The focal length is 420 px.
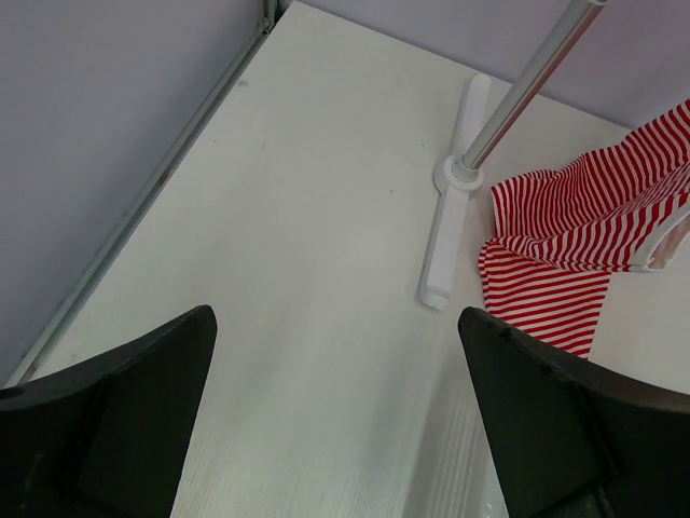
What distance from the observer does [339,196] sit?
1.667ft

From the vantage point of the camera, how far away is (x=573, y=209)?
1.724ft

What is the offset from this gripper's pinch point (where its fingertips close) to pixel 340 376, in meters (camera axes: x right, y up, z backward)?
(-0.005, -0.094, -0.270)

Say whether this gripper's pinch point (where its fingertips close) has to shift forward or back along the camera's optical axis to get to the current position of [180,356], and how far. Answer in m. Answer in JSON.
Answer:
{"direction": "back", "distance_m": 0.034}

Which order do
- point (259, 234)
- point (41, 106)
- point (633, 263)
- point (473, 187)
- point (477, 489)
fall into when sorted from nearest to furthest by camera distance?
point (633, 263), point (41, 106), point (477, 489), point (259, 234), point (473, 187)

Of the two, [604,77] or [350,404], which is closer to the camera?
[350,404]

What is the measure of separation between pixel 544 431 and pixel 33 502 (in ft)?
0.310

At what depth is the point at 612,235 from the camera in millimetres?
325

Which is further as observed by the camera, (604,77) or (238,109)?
(604,77)

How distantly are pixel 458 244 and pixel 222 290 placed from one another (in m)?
0.269

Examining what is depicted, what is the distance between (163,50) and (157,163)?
135 mm

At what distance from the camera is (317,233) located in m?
0.483

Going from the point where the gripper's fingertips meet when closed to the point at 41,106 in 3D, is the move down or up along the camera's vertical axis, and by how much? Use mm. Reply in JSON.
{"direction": "up", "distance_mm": 143}

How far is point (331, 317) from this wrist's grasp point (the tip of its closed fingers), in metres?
0.297

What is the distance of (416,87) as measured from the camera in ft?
1.992

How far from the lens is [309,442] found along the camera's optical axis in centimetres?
39.0

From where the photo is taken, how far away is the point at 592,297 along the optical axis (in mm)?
491

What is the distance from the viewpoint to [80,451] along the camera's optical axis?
0.072 meters

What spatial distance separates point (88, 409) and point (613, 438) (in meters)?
0.089

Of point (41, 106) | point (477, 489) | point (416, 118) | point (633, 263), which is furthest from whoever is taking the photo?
point (416, 118)

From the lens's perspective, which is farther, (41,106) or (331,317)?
(331,317)

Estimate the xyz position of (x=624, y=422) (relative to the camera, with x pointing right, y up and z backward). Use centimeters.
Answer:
(4.3, -2.5, -6.4)

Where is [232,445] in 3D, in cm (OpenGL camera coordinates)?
(-10.4, -16.5, -37.9)

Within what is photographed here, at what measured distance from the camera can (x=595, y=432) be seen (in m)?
0.071

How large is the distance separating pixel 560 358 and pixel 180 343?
9.7 cm

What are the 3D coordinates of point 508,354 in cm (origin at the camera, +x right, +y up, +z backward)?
(4.2, -2.4, -10.9)

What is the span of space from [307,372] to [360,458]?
0.093 metres
